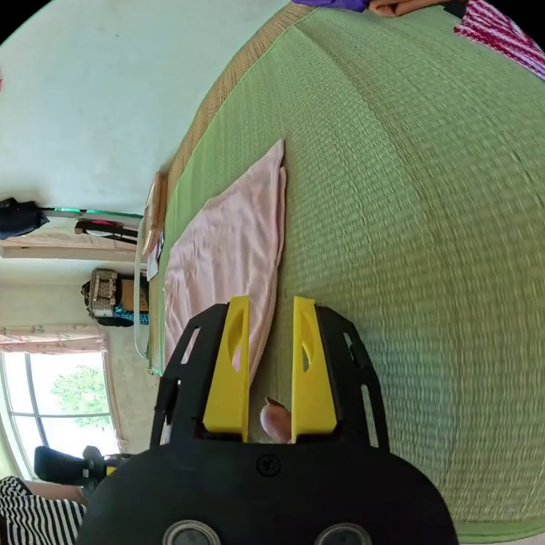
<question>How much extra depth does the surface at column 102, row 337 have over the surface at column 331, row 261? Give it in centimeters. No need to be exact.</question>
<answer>246</answer>
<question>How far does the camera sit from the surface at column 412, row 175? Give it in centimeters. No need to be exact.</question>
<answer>14</answer>
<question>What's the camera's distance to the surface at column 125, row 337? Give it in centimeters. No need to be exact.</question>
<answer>293</answer>
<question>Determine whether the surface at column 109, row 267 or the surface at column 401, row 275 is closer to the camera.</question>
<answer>surface at column 401, row 275</answer>
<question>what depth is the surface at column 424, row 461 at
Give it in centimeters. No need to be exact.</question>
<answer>9</answer>
